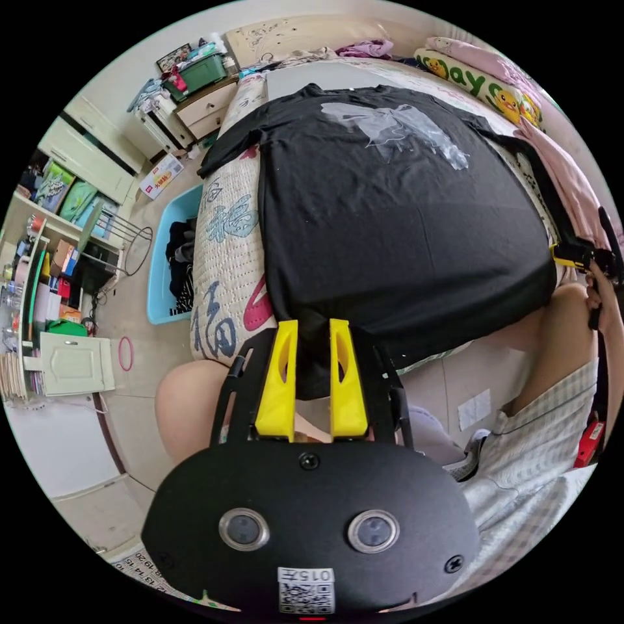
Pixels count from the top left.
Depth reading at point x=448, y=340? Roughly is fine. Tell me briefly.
From where the picture was taken, point x=448, y=340 is about 18 cm away.

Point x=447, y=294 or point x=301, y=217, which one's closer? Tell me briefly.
Of point x=301, y=217 and point x=447, y=294, the camera is closer to point x=447, y=294.

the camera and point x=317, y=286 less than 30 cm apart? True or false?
True

